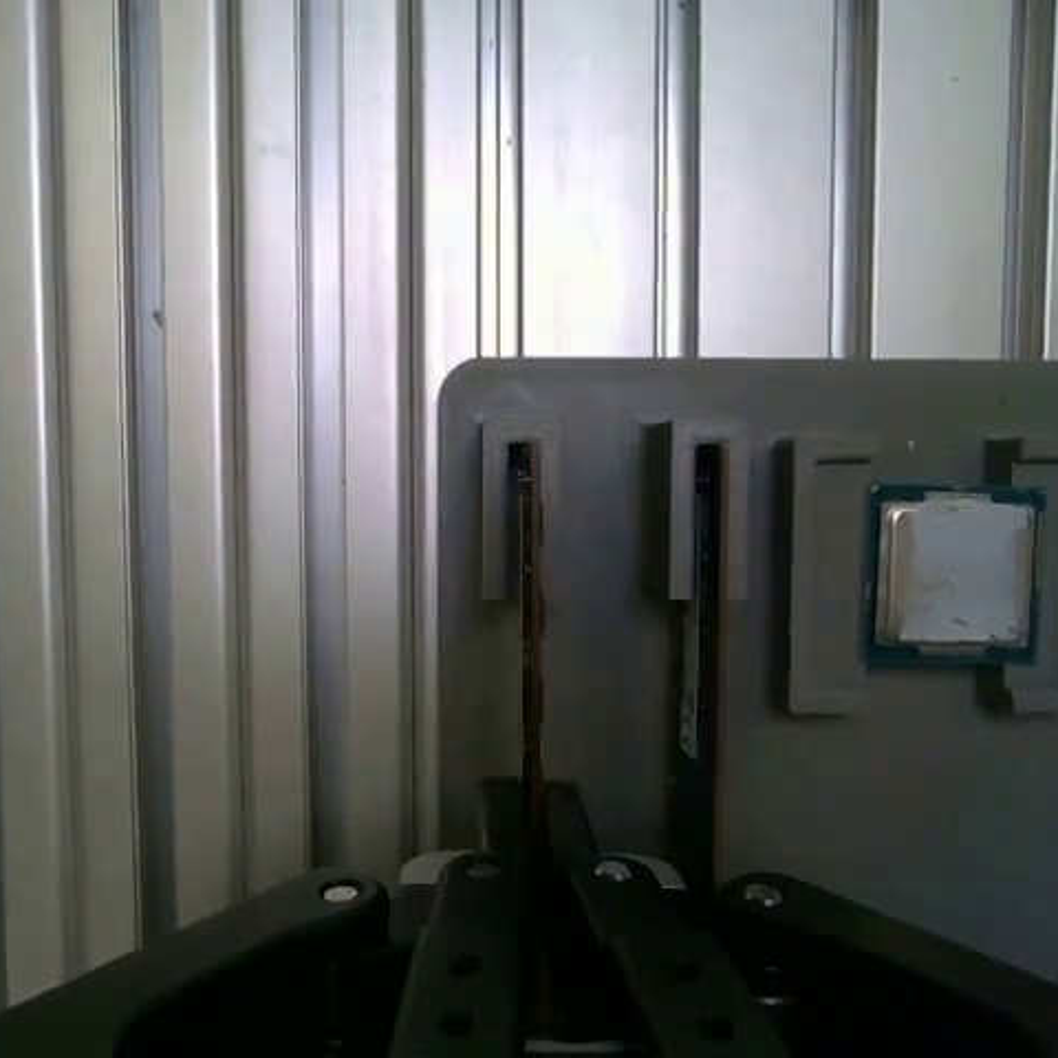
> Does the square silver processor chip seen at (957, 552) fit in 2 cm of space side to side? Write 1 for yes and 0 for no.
0
